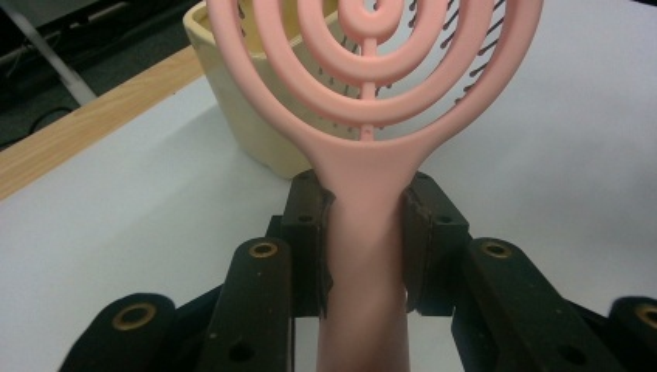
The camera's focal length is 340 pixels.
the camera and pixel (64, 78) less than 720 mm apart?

No.

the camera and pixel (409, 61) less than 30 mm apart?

No.

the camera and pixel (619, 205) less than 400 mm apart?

Yes.

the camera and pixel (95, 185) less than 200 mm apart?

No.

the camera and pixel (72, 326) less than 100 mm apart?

No.

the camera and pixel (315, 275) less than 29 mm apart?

No.

